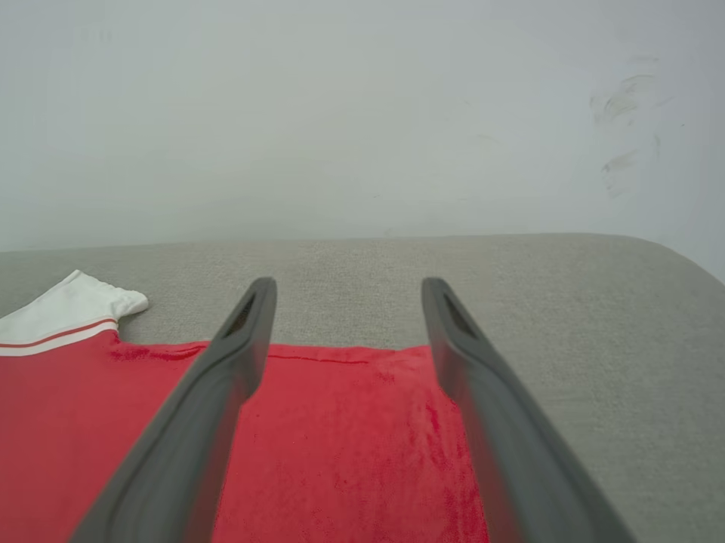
What's the depth of the garment at (53, 437) in this frame? Tell me briefly.
Relative to the camera, the garment at (53, 437) sits at a depth of 23 centimeters.
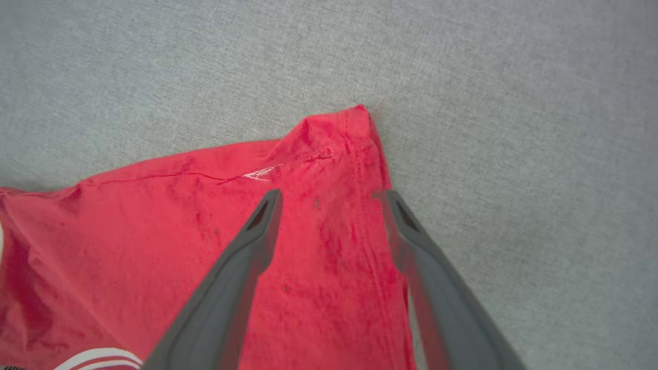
What's the depth of the garment at (154, 247) in this frame? Tell me briefly.
Relative to the camera, the garment at (154, 247) sits at a depth of 18 centimeters.
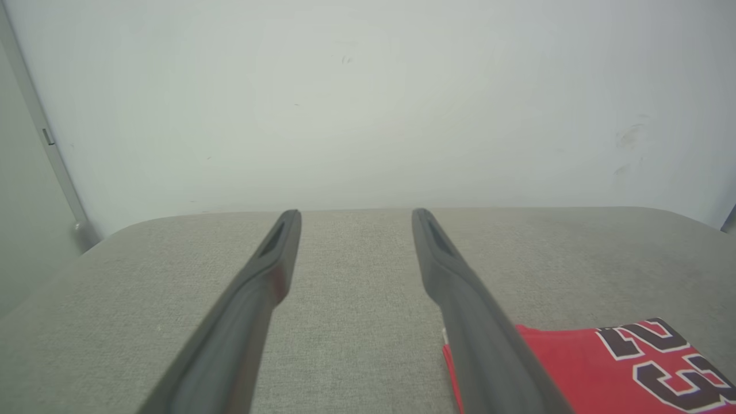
What's the depth of the garment at (604, 367) in this frame? Tell me briefly.
Relative to the camera, the garment at (604, 367) sits at a depth of 22 centimeters.
